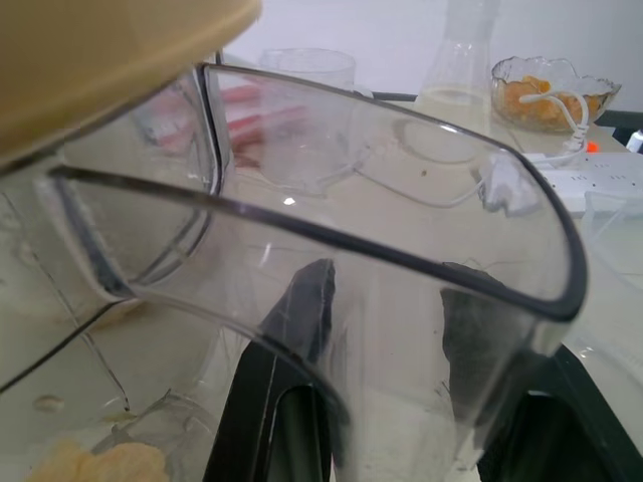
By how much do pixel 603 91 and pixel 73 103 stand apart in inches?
25.27

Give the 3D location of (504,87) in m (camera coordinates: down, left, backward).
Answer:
(-0.208, -0.256, -0.537)

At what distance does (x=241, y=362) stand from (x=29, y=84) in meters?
0.067

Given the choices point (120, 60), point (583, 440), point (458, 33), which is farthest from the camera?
point (458, 33)

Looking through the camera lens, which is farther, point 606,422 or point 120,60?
point 120,60

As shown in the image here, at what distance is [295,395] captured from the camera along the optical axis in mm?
62

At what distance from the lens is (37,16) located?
0.077 metres

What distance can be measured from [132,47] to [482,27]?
41.8cm

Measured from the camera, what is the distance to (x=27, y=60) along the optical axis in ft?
0.247

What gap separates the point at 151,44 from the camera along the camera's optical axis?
8.6 cm

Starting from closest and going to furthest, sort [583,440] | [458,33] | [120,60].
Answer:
[583,440]
[120,60]
[458,33]

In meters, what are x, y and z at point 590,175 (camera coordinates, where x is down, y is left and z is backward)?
(-0.067, -0.282, -0.406)

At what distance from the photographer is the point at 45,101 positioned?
76 millimetres

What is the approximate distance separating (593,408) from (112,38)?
0.368 ft

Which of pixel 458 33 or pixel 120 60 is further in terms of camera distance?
pixel 458 33

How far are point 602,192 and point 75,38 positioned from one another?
43.7cm

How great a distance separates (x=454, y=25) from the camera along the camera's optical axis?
397 mm

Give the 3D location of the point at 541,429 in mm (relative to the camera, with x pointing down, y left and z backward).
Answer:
(32, -37, -66)

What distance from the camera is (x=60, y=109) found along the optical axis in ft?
0.257

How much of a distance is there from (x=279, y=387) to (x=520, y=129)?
0.544 m

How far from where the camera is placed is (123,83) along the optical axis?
8.4 cm

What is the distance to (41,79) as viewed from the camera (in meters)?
0.076
